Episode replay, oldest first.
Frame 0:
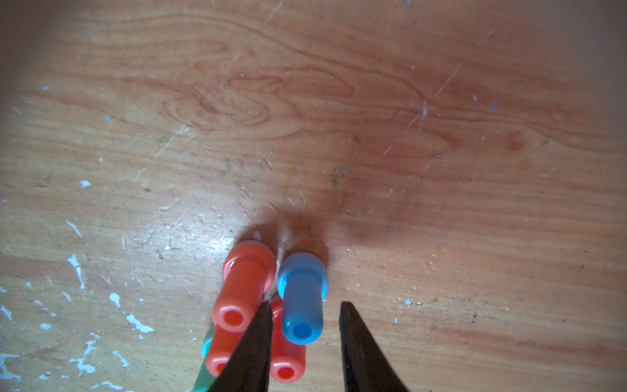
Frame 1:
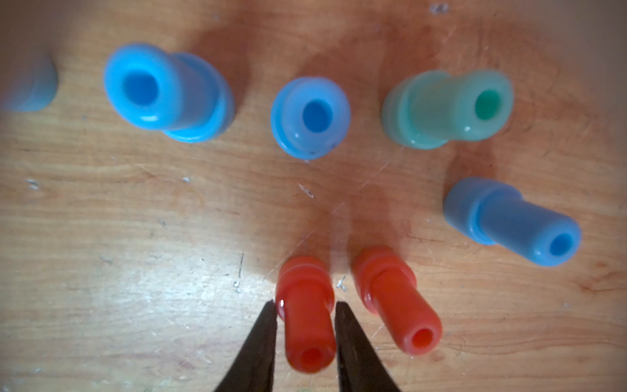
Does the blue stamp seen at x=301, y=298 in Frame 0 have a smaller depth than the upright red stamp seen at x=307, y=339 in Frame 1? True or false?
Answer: false
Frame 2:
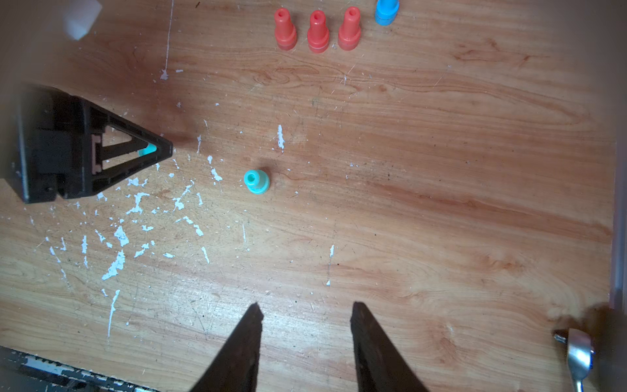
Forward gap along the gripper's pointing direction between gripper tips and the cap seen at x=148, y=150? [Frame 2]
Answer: approx. 0.173 metres
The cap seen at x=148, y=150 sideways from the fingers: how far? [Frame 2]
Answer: left: 0.179 metres
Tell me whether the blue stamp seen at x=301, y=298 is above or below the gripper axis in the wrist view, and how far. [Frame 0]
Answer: up: 0.008 metres
